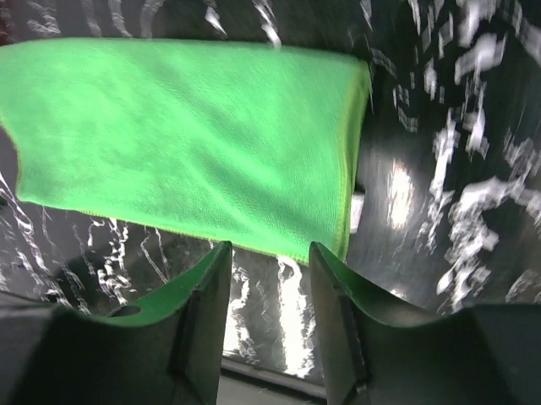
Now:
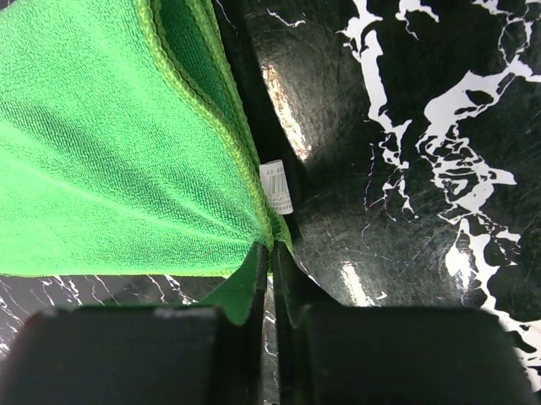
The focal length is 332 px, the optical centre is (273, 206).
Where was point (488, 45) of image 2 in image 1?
[508, 171]
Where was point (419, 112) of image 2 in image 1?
[460, 192]
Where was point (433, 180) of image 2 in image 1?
[453, 231]
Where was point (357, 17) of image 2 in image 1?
[448, 133]
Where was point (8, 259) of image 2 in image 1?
[98, 197]
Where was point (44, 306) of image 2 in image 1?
[77, 242]
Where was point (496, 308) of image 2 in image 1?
hidden
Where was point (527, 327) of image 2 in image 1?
hidden
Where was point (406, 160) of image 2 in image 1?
[442, 215]
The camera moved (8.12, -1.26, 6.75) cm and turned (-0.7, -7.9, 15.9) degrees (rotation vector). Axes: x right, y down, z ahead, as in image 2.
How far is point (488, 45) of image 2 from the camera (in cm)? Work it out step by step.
Same point in image 1: (508, 171)
Lens distortion: small
Without the rotation = (508, 171) rotated by (0.7, 7.9, -15.9) degrees = (562, 85)
Parallax in x = 562 - 488 = 74 px
Pixels from centre = 562 - 273 = 289 px
Depth = (focal length × move right - pixels from centre × move ahead) / parallax = (332 × 8.12 - 289 × 6.75) / 74 = (2695.84 - 1950.75) / 74 = 745.09 / 74 = 10.1 cm
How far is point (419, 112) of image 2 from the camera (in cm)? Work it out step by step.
Same point in image 1: (460, 192)
Lens distortion: small
Without the rotation = (460, 192) rotated by (0.7, 7.9, -15.9) degrees = (512, 124)
Parallax in x = 512 - 419 = 93 px
Pixels from centre = 512 - 273 = 239 px
Depth = (focal length × move right - pixels from centre × move ahead) / parallax = (332 × 8.12 - 239 × 6.75) / 93 = (2695.84 - 1613.25) / 93 = 1082.59 / 93 = 11.6 cm
